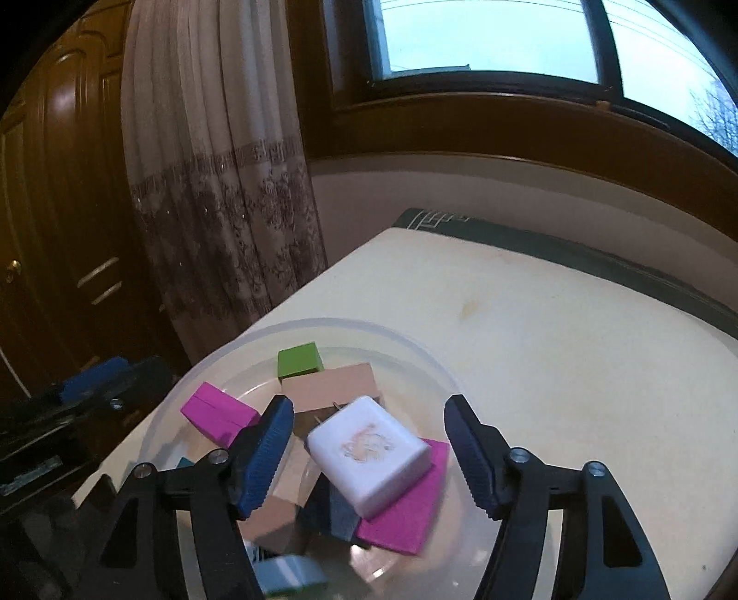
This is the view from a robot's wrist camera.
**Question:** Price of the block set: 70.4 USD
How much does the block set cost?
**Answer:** The block set costs 70.4 USD.

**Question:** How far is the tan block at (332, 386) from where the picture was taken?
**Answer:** 0.173 m

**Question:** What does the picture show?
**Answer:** A black robot gripper is positioned over a clear round container of colorful blocks on a pale tabletop.

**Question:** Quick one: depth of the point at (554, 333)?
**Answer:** 0.223 m

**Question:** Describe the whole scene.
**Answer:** A gripper with two dark fingers reaches over a translucent round container holding white, magenta, tan, green and dark blue blocks. The container sits on a cream-colored surface with a dark green edge. Behind it are a brown door, a patterned curtain and a window with a brown frame.

